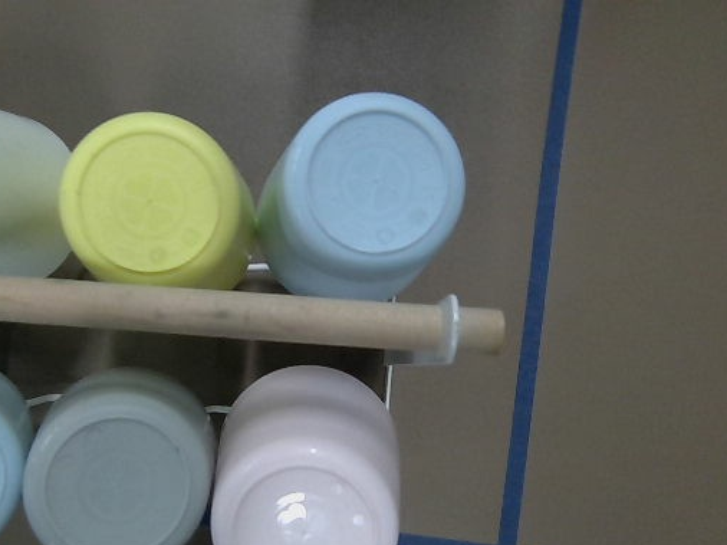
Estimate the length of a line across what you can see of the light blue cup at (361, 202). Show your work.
True size ~ 5.7 cm
Opposite edges: (285, 151), (435, 252)
Apparent size = sqrt((435 - 285)**2 + (252 - 151)**2) = 181 px
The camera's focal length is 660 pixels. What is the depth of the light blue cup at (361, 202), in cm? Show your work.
Distance from the camera = focal length * true size / apparent size = 660 * 5.7 / 181 = 20.8 cm
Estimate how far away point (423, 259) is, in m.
0.210
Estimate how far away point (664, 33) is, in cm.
36.6
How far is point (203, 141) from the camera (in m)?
0.209
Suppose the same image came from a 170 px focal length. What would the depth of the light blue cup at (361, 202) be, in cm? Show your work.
Distance from the camera = focal length * true size / apparent size = 170 * 5.7 / 181 = 5.4 cm
